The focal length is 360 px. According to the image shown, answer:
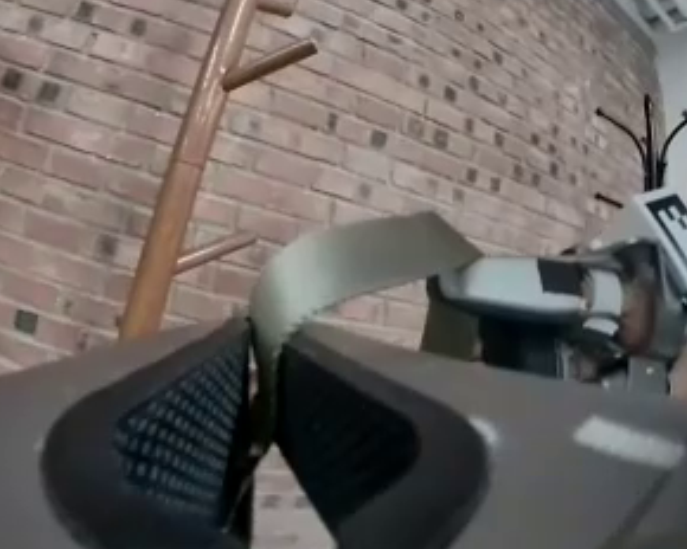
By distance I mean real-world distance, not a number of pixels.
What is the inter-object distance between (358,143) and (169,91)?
0.388 m

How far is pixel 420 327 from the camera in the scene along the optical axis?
2.786 feet

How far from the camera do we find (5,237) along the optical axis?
1.452ft

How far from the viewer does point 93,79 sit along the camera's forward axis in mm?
447

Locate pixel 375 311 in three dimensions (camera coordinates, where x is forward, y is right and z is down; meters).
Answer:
(0.785, 0.066, 0.076)

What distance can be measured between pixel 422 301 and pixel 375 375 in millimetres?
774

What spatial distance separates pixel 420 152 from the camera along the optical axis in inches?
30.27

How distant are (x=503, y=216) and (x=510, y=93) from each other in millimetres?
336

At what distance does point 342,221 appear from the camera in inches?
27.96

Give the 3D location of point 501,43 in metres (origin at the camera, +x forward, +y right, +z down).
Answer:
(0.853, 0.477, -0.599)

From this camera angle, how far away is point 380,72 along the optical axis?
0.692 metres

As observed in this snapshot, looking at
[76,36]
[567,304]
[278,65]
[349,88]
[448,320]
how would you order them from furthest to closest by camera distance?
[349,88] → [76,36] → [278,65] → [448,320] → [567,304]

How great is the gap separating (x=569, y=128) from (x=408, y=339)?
0.828 metres

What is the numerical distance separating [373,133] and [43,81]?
0.651 m

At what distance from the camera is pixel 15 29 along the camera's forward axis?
353 millimetres

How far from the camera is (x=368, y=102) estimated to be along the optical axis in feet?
2.266

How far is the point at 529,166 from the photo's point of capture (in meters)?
0.946

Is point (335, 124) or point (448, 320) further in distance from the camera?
point (335, 124)

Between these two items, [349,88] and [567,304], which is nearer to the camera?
[567,304]

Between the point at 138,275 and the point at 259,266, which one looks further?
the point at 259,266

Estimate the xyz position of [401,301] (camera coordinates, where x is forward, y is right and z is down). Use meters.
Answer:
(0.811, 0.124, 0.060)

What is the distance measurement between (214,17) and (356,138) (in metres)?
0.375

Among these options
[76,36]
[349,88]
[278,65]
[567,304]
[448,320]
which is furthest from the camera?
[349,88]
